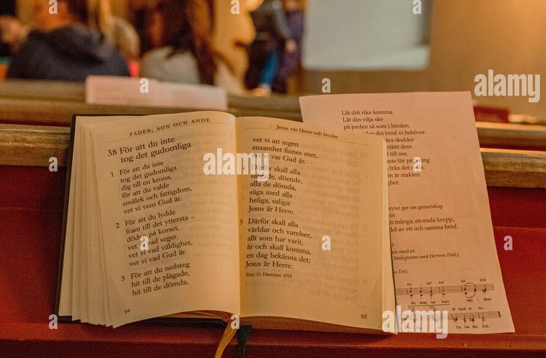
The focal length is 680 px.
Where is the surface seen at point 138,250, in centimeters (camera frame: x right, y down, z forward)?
(-17, 9, 82)

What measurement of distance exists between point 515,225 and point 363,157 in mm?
324

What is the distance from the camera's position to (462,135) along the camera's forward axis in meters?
1.02

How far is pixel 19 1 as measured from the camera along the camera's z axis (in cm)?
953

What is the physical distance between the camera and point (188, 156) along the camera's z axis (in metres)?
0.84

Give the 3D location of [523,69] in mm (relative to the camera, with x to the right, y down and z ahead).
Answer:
(1349, -592, 3744)

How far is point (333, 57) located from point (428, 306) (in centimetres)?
532

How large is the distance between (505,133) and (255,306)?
68cm

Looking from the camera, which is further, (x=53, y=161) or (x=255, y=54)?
(x=255, y=54)

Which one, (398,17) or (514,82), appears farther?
(398,17)

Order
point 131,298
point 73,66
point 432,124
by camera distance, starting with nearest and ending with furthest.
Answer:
point 131,298 < point 432,124 < point 73,66

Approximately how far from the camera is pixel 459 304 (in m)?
0.93

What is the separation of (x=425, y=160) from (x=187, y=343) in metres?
0.44

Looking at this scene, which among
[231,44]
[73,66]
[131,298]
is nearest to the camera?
[131,298]

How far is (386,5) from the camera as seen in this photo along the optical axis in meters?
5.59

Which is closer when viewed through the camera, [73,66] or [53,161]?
[53,161]

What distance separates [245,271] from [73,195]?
9.4 inches

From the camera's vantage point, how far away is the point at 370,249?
34.5 inches

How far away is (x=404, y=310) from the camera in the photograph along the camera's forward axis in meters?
0.91

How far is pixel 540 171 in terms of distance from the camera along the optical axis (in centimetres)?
108

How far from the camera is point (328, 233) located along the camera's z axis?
0.87m

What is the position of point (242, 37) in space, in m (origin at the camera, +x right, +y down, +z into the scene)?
(-0.37, -1.73, 8.28)

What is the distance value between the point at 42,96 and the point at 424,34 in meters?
3.86
